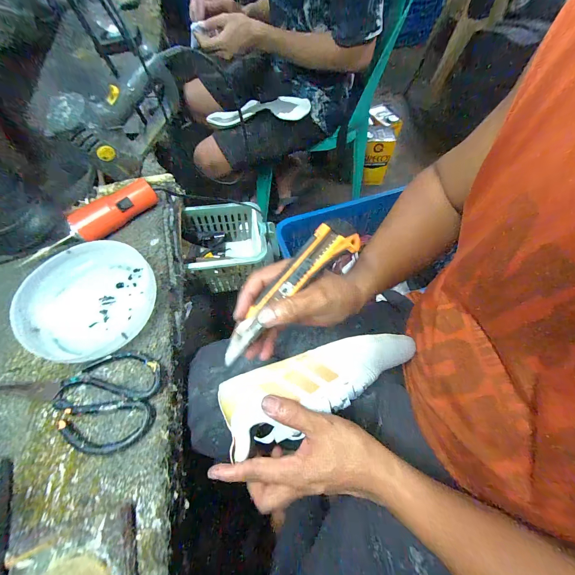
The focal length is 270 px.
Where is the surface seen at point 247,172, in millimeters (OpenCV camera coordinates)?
(-129, -370, 885)

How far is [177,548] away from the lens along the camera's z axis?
270mm

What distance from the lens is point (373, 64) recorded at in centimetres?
69.5

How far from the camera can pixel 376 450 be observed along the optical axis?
0.267 m

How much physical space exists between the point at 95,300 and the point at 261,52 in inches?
26.96

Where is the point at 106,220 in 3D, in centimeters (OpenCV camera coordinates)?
(-26.3, -9.7, 39.8)

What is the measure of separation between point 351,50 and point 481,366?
735 millimetres

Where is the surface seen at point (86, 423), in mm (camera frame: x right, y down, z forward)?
(-213, 144, 291)

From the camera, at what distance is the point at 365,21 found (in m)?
0.592

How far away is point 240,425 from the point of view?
0.947 feet

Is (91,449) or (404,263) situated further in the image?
(404,263)

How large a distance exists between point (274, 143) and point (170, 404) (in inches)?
29.95

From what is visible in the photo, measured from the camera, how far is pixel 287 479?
26.1 centimetres

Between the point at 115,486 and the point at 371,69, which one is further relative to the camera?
the point at 371,69

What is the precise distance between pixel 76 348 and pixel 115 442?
118mm

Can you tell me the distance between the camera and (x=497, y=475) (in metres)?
0.256

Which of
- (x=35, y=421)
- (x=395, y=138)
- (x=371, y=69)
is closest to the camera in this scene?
(x=35, y=421)

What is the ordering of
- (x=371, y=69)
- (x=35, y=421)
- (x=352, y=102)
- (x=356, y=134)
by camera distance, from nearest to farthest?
(x=35, y=421), (x=371, y=69), (x=352, y=102), (x=356, y=134)

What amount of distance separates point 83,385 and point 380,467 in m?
0.323

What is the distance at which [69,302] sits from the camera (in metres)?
0.347

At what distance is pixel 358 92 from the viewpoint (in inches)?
29.56

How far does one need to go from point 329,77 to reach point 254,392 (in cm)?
82.5

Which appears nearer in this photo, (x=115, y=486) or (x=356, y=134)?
(x=115, y=486)
